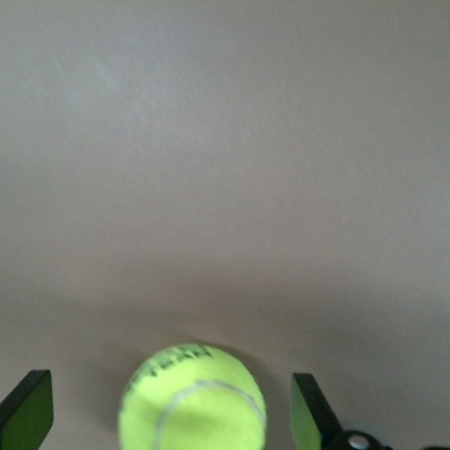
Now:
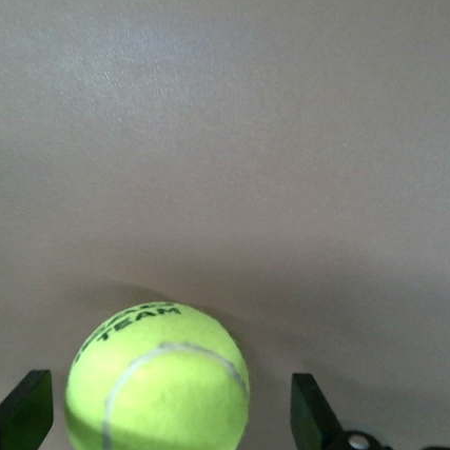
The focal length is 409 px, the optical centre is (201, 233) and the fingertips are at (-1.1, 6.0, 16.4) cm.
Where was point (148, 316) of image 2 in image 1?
[187, 359]
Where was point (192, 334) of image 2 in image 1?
[220, 373]
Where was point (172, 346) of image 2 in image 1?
[206, 383]
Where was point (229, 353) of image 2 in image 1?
[249, 388]
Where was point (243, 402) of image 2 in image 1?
[260, 428]
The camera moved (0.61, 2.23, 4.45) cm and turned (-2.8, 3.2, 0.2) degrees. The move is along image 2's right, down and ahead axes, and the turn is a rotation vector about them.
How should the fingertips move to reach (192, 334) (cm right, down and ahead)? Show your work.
Match in image 1: (220, 373)
Lens distortion: too large to triangulate
Depth by eye ≈ 14.4 cm
Right of the camera = (x − centre x) × depth / focal length = (192 − 201) × 14.4 / 409 = -0.3 cm
Down from the camera = (y − centre y) × depth / focal length = (334 − 233) × 14.4 / 409 = 3.6 cm
Offset = (right, down, depth) − fingertips = (-0.3, 3.6, 14.4) − (-1.1, 6.0, 16.4) = (0.8, -2.4, -2.0) cm
Between the fingers? no
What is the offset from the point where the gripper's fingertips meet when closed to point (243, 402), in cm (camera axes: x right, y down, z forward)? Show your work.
Match in image 1: (260, 428)
Lens distortion: small
Corrected for the turn = (260, 428) rotated by (2.8, -3.2, -0.2) degrees = (236, 403)
Shift in x = 236 − 243 = -7 px, too small to triangulate
Depth by eye ≈ 14.8 cm
Right of the camera = (x − centre x) × depth / focal length = (243 − 201) × 14.8 / 409 = 1.5 cm
Down from the camera = (y − centre y) × depth / focal length = (402 − 233) × 14.8 / 409 = 6.1 cm
Offset = (right, down, depth) − fingertips = (1.5, 6.1, 14.8) − (-1.1, 6.0, 16.4) = (2.6, 0.1, -1.6) cm
Between the fingers? maybe
